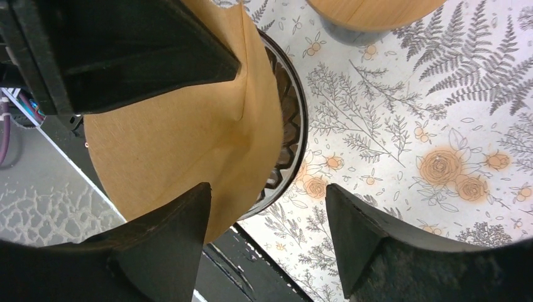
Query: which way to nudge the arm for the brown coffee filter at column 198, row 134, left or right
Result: Left.
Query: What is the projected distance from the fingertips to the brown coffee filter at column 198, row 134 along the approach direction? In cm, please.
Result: 3.0 centimeters.
